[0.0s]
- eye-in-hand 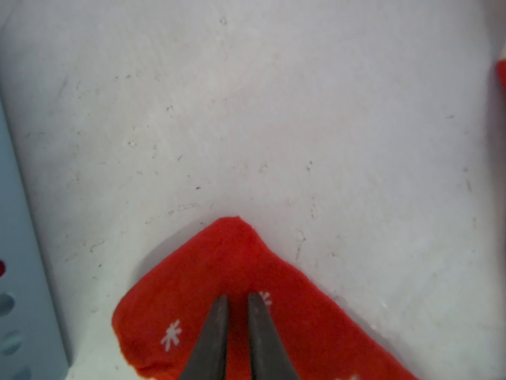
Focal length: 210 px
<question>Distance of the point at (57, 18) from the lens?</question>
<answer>4 in.</answer>
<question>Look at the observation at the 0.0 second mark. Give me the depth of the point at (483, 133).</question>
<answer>4 in.</answer>
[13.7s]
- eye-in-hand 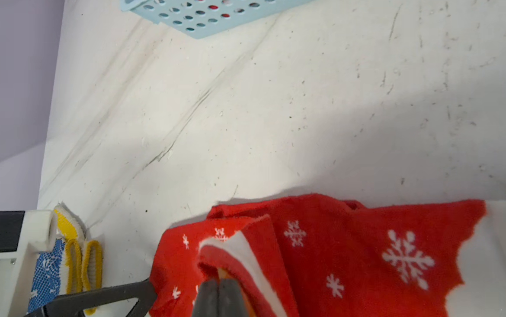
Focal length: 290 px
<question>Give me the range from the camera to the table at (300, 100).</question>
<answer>9 in.</answer>
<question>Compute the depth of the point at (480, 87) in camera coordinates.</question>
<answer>6 in.</answer>
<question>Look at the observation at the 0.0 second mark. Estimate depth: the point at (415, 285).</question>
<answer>4 in.</answer>
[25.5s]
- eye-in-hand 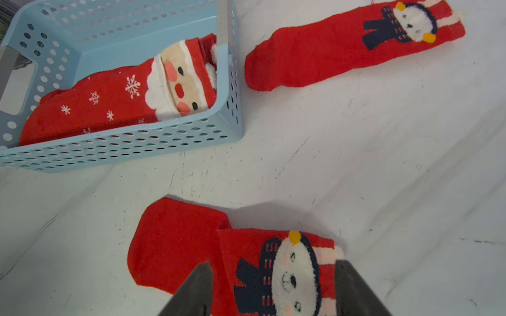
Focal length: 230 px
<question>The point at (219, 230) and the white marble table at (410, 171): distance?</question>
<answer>7 in.</answer>
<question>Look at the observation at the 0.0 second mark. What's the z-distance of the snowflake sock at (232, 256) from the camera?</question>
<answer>4 in.</answer>
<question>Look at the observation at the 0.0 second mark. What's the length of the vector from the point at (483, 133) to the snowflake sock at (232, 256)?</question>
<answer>5 in.</answer>
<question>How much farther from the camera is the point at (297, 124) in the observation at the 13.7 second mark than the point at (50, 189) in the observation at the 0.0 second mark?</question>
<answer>4 in.</answer>
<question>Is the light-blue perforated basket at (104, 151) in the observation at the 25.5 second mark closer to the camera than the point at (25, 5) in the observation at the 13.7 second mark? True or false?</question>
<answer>True.</answer>
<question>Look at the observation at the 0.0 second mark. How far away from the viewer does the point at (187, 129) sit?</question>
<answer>4 in.</answer>
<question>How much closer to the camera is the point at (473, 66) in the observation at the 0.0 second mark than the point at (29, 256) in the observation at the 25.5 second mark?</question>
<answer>8 in.</answer>
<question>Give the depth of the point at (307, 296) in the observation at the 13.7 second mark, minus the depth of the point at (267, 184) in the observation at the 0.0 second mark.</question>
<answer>4 in.</answer>
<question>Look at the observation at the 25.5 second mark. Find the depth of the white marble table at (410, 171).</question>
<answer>8 in.</answer>
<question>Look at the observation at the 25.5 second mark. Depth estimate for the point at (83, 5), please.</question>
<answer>13 in.</answer>
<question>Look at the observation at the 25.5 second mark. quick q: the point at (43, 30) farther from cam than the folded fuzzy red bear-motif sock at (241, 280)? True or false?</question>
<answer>True.</answer>
